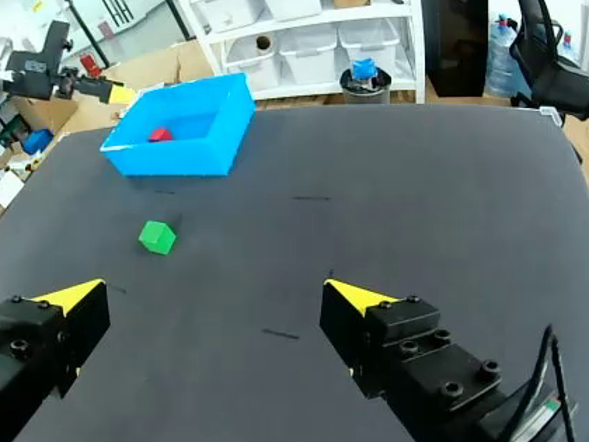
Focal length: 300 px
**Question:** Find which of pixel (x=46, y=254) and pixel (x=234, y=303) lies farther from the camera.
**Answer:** Pixel (x=46, y=254)

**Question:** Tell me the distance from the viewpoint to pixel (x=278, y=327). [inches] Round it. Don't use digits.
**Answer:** Eleven inches

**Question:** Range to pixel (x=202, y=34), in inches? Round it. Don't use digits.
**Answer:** Fifty-one inches

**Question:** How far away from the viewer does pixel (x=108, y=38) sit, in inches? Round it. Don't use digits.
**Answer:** One hundred thirteen inches

